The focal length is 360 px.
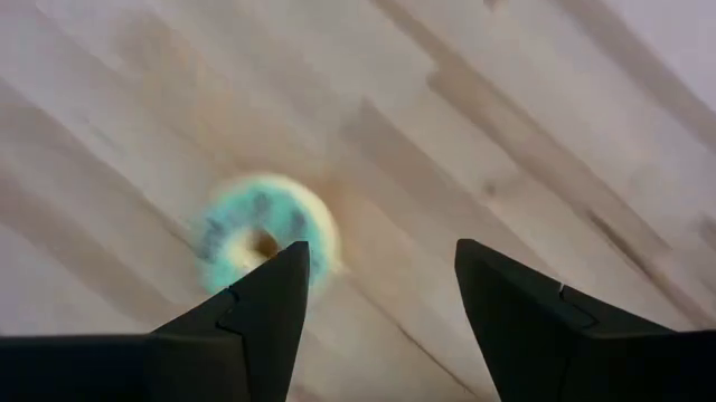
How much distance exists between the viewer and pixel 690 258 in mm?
223

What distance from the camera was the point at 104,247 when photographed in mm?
230

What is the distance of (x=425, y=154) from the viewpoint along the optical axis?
21.9 cm

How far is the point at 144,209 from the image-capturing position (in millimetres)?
227

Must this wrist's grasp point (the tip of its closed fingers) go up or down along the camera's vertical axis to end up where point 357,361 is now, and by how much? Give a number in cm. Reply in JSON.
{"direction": "down", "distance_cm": 8.9}

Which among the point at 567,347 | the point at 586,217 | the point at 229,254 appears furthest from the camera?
the point at 586,217

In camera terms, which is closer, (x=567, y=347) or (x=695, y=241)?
(x=567, y=347)

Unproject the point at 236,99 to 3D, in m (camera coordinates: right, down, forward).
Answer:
(-0.071, -0.059, 0.216)

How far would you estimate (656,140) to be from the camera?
0.702ft

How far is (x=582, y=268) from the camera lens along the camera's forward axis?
22.6cm

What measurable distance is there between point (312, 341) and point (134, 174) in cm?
15.4

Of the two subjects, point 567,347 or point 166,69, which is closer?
point 567,347

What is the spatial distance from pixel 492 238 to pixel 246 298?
0.188 metres

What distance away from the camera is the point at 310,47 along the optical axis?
21.1cm

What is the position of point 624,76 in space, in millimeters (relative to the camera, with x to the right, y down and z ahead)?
(156, -71, 209)

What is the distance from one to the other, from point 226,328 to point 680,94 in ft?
0.892

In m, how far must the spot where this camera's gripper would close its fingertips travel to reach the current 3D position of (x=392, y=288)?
0.129

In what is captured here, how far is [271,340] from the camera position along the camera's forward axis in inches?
2.78

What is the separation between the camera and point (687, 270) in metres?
0.224

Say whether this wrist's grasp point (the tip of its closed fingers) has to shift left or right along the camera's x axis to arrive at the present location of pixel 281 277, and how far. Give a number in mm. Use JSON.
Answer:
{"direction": "left", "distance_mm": 27}

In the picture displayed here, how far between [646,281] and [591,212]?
0.059 metres

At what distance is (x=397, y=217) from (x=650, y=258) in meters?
0.160

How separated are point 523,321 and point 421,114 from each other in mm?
161

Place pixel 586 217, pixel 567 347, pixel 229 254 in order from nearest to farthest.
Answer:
pixel 567 347 < pixel 229 254 < pixel 586 217

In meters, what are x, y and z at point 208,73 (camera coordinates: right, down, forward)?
(-0.088, -0.074, 0.214)

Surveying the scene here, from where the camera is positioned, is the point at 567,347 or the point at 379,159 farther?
the point at 379,159

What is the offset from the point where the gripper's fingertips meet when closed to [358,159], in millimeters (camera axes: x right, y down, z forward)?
(-9, -42, 111)
